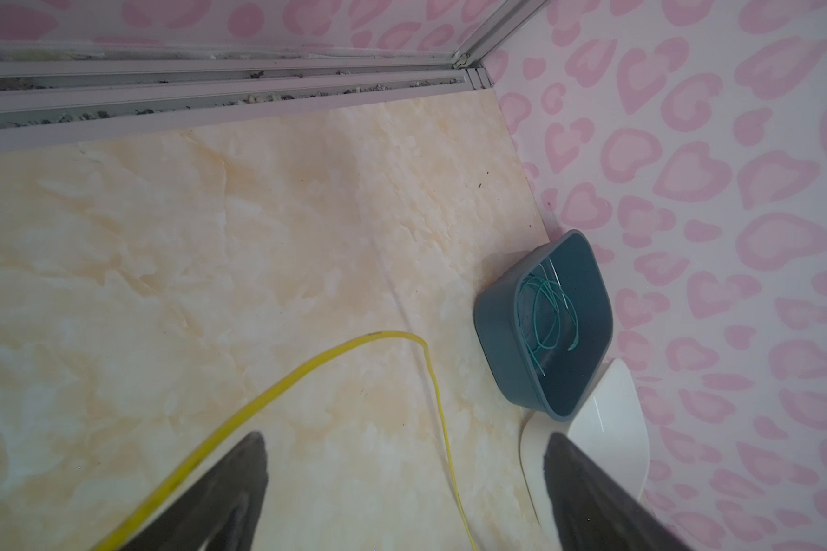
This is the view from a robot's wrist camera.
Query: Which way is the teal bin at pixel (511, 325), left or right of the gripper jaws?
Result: Right.
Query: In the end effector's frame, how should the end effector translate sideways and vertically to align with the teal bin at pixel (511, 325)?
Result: Right by 116 mm, down by 102 mm.
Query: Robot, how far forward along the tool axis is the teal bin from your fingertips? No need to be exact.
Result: Approximately 201 mm.
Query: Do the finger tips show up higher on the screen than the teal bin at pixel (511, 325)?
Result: No.
